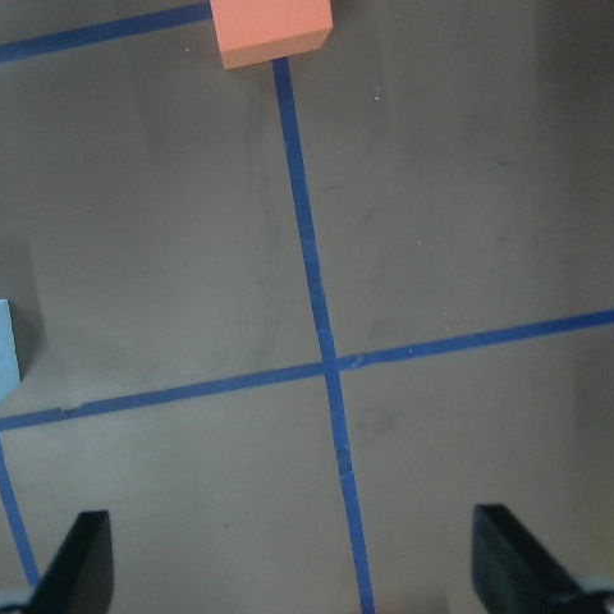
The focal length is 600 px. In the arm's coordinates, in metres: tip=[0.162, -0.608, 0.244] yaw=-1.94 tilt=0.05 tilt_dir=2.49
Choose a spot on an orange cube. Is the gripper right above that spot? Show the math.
Orange cube: at (257, 31)
Spot straight below the gripper: (268, 334)
Error right in the image ≈ -0.004 m
Error up in the image ≈ 0.172 m
Image right, in the arm's axes = (cos(yaw), sin(yaw)) = (cos(-1.94), sin(-1.94)) = (-0.361, -0.933)
Image up, in the arm's axes = (-sin(yaw), cos(yaw)) = (0.933, -0.361)
Move = error right × image right + error up × image up = -0.004 × (-0.361, -0.933) + 0.172 × (0.933, -0.361) = (0.162, -0.058) m
New position = tip + move = (0.162, -0.608) + (0.162, -0.058) = (0.324, -0.666) m
Distance to move = √(0.162² + (-0.058)²) = 0.172 m
Lined up (within 0.02 m)? 0.172 ≥ 0.02, so no
